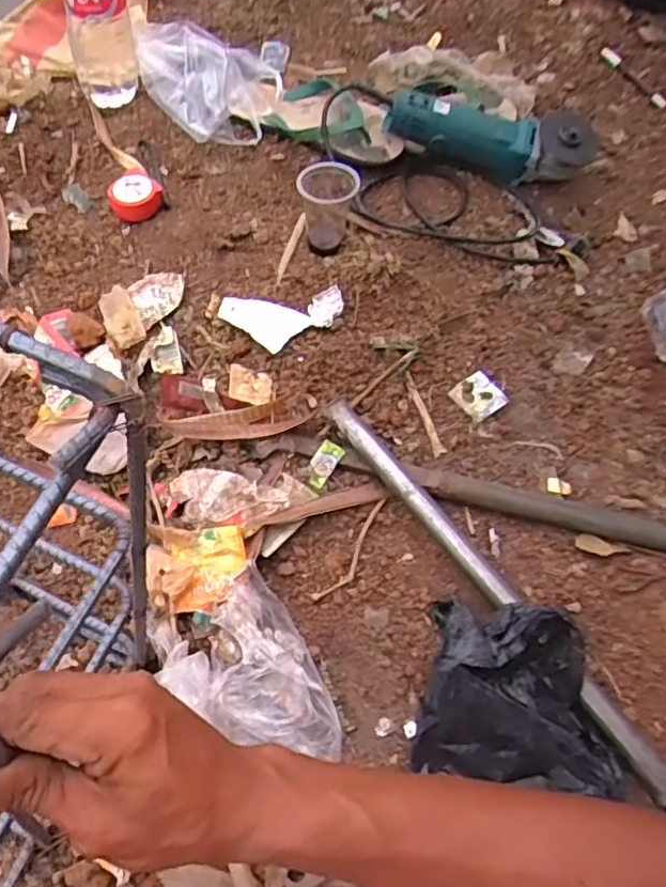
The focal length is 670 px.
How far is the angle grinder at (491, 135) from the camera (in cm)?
88.7
